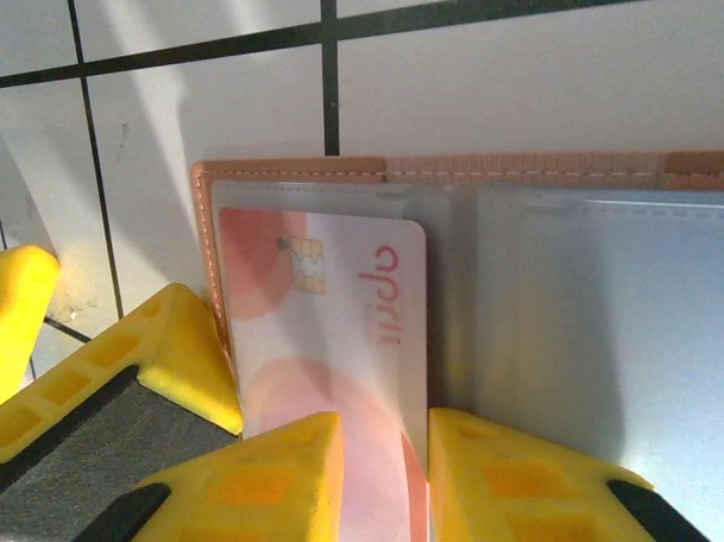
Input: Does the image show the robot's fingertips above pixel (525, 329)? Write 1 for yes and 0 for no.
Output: 0.
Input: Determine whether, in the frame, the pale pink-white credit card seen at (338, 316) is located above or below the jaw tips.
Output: Above.
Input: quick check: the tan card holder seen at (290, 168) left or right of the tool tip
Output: Left.
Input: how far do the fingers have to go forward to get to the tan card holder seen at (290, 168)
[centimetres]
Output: About 3.1 centimetres.
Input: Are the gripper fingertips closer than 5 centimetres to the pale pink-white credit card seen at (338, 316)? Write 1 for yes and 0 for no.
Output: 1
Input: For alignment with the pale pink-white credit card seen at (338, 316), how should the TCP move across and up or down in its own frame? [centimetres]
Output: Left by 0.9 centimetres, up by 2.1 centimetres.
